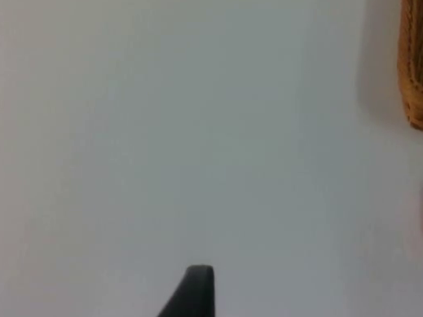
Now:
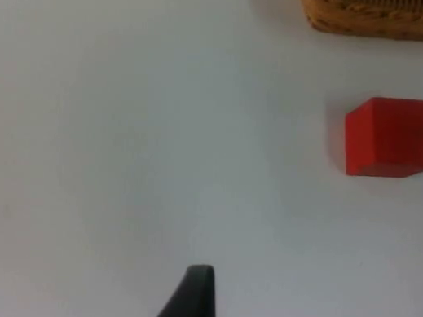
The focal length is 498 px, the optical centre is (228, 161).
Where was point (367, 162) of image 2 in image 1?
out of view
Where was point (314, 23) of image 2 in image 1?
[412, 121]
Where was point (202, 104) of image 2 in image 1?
[310, 170]
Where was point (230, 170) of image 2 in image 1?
[328, 225]
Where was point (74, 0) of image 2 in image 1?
[222, 87]
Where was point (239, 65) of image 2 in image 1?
[344, 146]
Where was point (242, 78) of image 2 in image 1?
[346, 156]
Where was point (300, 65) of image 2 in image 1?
[398, 153]
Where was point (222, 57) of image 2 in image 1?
[331, 138]
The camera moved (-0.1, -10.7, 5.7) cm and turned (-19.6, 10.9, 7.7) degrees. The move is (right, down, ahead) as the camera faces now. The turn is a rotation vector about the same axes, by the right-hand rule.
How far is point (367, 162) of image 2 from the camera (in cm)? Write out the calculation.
Same point in image 1: out of view, so can't triangulate
Depth by eye ≈ 35.5 cm
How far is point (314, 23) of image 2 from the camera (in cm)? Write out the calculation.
Same point in image 1: (412, 121)
Lens distortion: small
Corrected for the turn = (412, 121) rotated by (19.6, -10.9, -7.7) degrees = (303, -76)
Parallax in y = -76 - 23 = -99 px
Pixels from centre = -76 - 161 = -237 px
Depth = (focal length * move down - pixels from centre * move ahead) / parallax = (498 * (-10.7) - (-237) * 5.7) / (-99) = (-5328.6 - (-1350.9)) / (-99) = -3977.7 / (-99) = 40.2 cm
